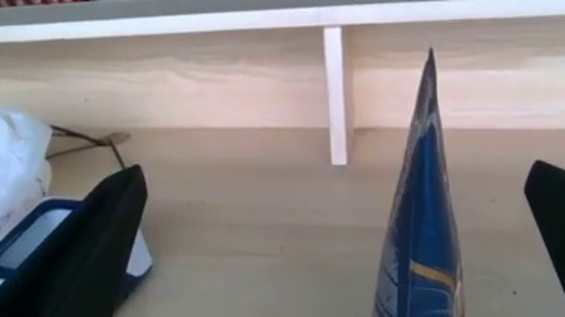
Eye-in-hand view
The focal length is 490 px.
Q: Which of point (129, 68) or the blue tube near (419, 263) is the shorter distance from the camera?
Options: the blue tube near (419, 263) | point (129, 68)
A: the blue tube near (419, 263)
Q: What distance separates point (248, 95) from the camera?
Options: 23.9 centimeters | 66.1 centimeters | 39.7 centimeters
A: 66.1 centimeters
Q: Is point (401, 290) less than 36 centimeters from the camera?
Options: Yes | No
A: Yes
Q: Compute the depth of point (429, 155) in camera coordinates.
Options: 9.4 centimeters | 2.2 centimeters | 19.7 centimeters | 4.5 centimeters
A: 19.7 centimeters
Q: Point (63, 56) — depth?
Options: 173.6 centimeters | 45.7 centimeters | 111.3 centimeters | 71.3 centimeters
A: 71.3 centimeters
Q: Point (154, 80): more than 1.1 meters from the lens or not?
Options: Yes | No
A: No
